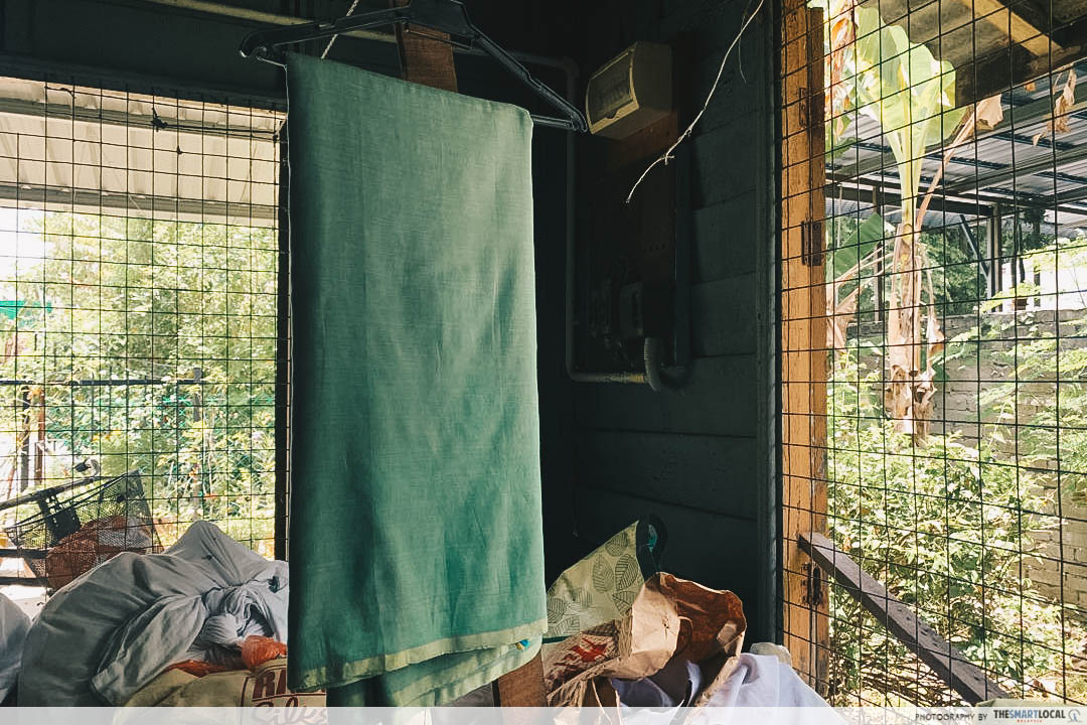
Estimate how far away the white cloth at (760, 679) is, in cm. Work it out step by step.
Endpoints: (706, 703), (827, 703)
Physical span: about 21.8 cm
Span in the image = 827 - 706 = 121 px
Focal length: about 750 px
Depth = focal length * physical span / span in the image = 750 * 21.8 / 121 = 135.1 cm
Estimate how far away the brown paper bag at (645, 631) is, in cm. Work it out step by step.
Endpoints: (550, 647), (742, 644)
Physical span: about 34.7 cm
Span in the image = sqrt((742 - 550)^2 + (647 - 644)^2) = 192 px
Depth = focal length * physical span / span in the image = 750 * 34.7 / 192 = 135.5 cm
